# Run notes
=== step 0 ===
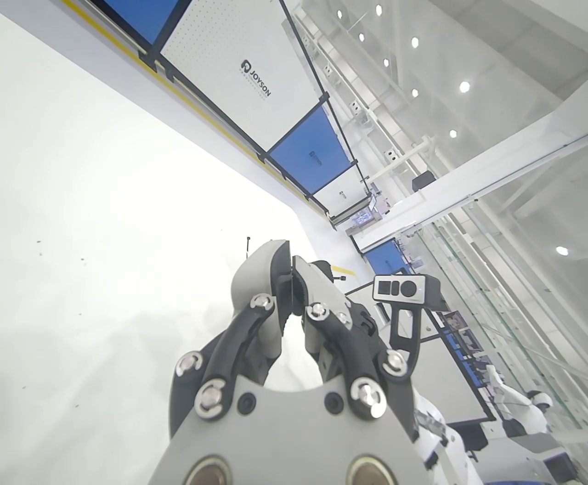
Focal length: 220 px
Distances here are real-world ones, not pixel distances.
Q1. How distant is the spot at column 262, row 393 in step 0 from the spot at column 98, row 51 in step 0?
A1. 197.0 centimetres.

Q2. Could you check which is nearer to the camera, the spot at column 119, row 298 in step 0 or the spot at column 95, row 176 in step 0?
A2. The spot at column 119, row 298 in step 0.

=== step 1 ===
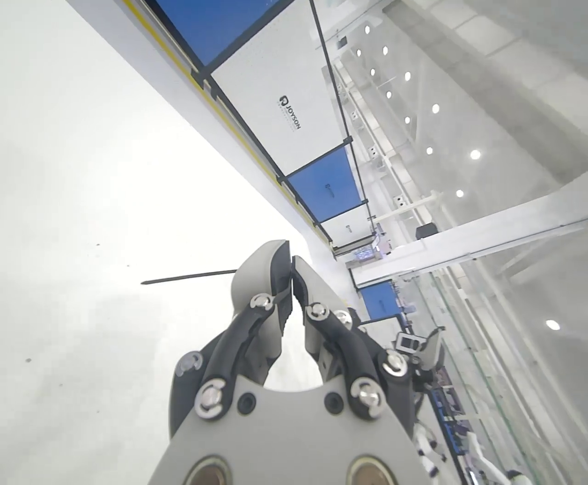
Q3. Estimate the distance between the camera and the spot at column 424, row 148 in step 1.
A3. 423.5 centimetres.

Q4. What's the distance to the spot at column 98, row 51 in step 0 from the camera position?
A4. 113.5 centimetres.

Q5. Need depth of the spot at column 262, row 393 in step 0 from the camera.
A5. 6.3 centimetres.

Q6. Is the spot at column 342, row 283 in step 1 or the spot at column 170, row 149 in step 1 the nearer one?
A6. The spot at column 170, row 149 in step 1.

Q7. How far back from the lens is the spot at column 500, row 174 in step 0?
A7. 272.3 centimetres.

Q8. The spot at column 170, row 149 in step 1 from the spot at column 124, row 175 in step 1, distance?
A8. 10.2 centimetres.

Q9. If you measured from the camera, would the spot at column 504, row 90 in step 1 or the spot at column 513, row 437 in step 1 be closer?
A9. The spot at column 504, row 90 in step 1.

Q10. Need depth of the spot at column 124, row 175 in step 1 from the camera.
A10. 22.2 centimetres.

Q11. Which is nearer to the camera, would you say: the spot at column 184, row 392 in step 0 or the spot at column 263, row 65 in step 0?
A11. The spot at column 184, row 392 in step 0.

